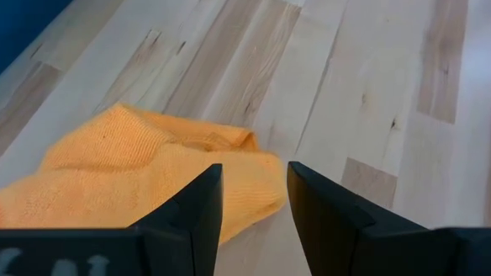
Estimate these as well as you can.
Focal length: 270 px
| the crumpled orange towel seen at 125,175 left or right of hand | Left |
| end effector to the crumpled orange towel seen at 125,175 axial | 55mm |
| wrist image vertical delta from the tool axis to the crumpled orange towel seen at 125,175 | 32mm down |
